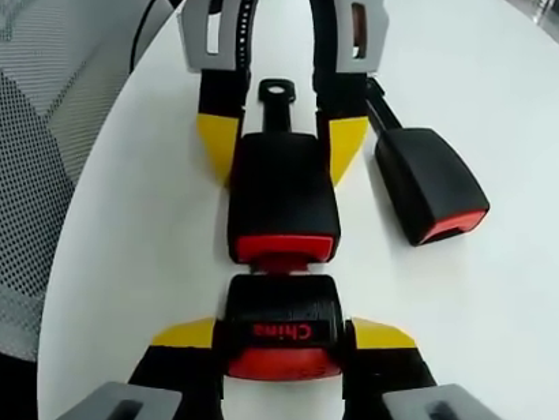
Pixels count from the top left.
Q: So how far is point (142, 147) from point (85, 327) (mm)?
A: 119 mm
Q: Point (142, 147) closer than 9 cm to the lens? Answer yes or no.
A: no
